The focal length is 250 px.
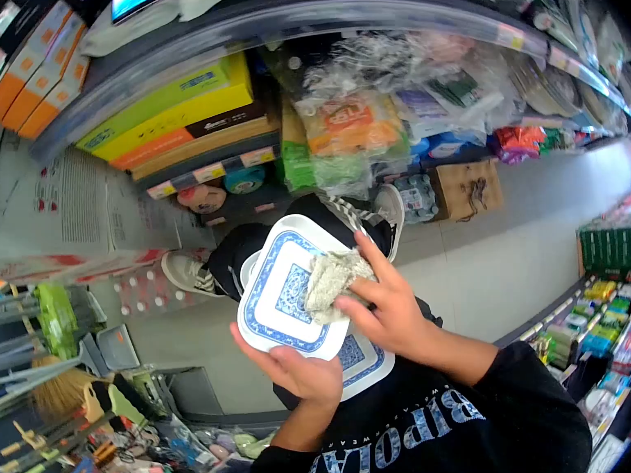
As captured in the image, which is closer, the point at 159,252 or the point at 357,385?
the point at 357,385

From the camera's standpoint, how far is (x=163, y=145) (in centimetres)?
40.2

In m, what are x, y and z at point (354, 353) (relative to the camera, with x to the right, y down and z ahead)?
(0.069, 0.200, 0.397)

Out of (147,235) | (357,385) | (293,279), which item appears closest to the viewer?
(293,279)

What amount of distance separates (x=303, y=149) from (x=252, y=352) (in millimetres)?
369

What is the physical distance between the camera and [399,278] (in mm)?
290

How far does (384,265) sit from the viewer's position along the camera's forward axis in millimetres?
302

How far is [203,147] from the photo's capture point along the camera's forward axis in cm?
48.7

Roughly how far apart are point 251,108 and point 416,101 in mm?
337

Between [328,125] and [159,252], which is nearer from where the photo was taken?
[328,125]

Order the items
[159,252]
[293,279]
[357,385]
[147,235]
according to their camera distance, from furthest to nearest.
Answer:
[159,252] → [147,235] → [357,385] → [293,279]

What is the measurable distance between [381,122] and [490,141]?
785mm

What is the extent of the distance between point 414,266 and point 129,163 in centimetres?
107.0

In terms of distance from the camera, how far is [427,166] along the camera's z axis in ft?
2.958

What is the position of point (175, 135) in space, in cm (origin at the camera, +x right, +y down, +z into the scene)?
(-25.3, -18.8, 38.1)

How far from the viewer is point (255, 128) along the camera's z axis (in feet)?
1.606

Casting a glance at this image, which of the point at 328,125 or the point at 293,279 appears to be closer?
the point at 293,279

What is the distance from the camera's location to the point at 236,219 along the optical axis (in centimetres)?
90.9

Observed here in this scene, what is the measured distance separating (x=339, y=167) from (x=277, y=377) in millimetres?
355

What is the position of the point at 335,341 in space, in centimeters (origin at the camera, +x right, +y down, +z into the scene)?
(2.6, 13.2, 29.7)

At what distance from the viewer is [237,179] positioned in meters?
0.771

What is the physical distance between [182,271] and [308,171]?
1.690 feet

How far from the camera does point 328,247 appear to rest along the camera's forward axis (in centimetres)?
31.0
